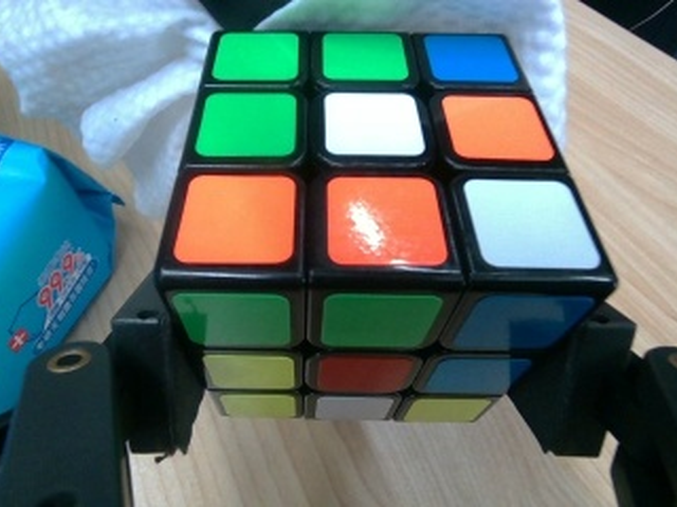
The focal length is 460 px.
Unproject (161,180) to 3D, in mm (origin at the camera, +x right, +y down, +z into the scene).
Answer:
(-46, -19, 116)

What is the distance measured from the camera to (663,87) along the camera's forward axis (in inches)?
12.84

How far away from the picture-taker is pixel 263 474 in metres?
0.148

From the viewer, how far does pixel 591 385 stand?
0.074 m

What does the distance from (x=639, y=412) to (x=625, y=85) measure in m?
0.326

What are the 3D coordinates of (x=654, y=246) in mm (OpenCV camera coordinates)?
(152, -4, 234)

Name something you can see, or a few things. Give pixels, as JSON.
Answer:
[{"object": "cube", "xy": [377, 199]}]

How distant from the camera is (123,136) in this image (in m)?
0.106

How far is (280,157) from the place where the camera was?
6.6cm

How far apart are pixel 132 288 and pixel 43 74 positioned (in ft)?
0.333

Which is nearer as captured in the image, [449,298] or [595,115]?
[449,298]

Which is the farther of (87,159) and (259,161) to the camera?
(87,159)

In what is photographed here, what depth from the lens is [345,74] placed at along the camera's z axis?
0.073 m

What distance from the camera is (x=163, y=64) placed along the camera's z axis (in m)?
0.102

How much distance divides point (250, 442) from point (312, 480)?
2.4 centimetres

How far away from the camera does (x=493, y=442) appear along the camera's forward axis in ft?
0.541

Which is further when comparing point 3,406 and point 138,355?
point 3,406
